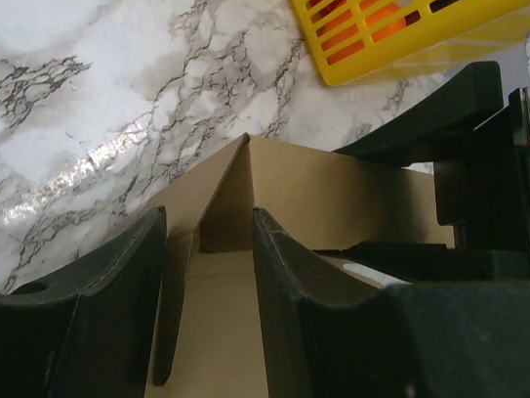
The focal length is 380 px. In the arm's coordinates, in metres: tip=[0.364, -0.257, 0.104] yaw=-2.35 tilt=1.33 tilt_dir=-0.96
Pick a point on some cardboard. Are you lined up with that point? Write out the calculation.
Cardboard: pixel (333, 199)
Where the gripper would land if lowered vertically: (205, 217)
Error right in the image ~ 0.074 m
Error up in the image ~ 0.019 m
Image right, in the arm's axes = (cos(yaw), sin(yaw)) = (cos(-2.35), sin(-2.35)) = (-0.703, -0.711)
Image up, in the arm's axes = (-sin(yaw), cos(yaw)) = (0.711, -0.703)
Move = error right * image right + error up * image up = 0.074 * (-0.703, -0.711) + 0.019 * (0.711, -0.703) = (-0.039, -0.066) m
Goal = tip + move = (0.364, -0.257) + (-0.039, -0.066) = (0.325, -0.323) m
Length of the move = sqrt((-0.039)**2 + (-0.066)**2) = 0.077 m
Lined up (within 0.02 m)? 0.077 >= 0.02, so no
